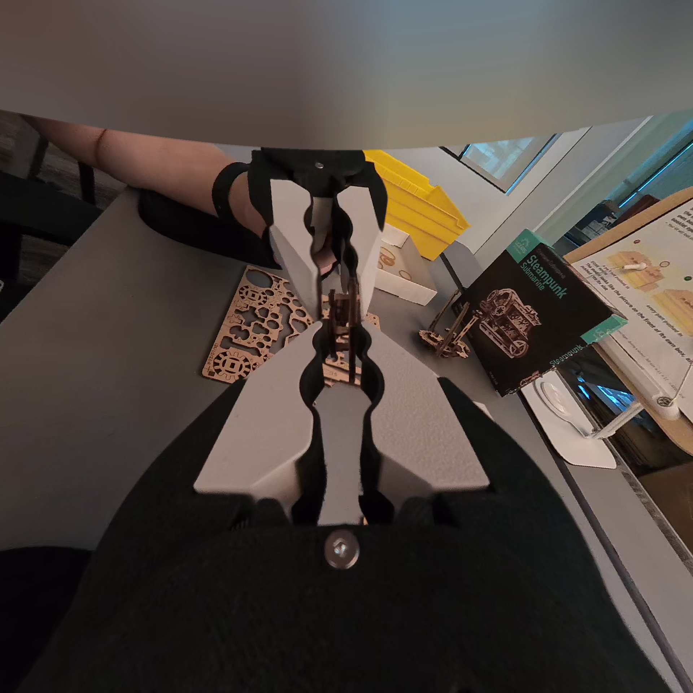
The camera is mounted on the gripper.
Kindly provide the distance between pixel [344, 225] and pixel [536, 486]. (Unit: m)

0.177 m or so.

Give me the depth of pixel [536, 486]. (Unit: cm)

About 6.4 cm.

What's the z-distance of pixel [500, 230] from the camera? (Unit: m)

3.294 m.

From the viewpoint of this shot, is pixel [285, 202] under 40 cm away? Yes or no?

yes

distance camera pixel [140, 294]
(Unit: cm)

Looks like 25.5 cm.

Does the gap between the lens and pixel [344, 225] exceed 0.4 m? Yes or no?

no

